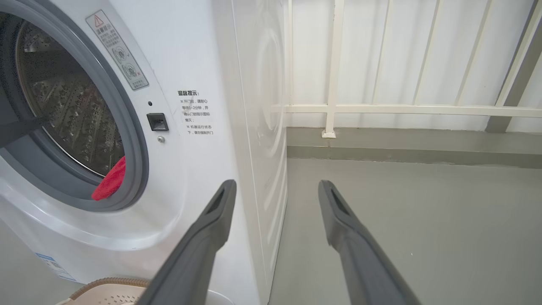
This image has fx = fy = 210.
From the lens, the spot at (x=42, y=55) is about 41 centimetres away.
In this image, the depth of the spot at (x=313, y=178) is roughly 97 centimetres.
The real-world distance between the spot at (x=42, y=55) and the spot at (x=136, y=84) is approximately 40 centimetres.
The depth of the spot at (x=255, y=73) is 30 centimetres.
The distance from the camera to the spot at (x=136, y=84) minus the distance to the spot at (x=167, y=44) comes out to 5 centimetres.
As far as I can tell, the spot at (x=460, y=94) is 95 centimetres from the camera.
In this image, the depth of the spot at (x=289, y=165) is roughly 107 centimetres.
Measured in 3D, the distance from the spot at (x=313, y=178) to the spot at (x=460, y=94) is 82 centimetres.
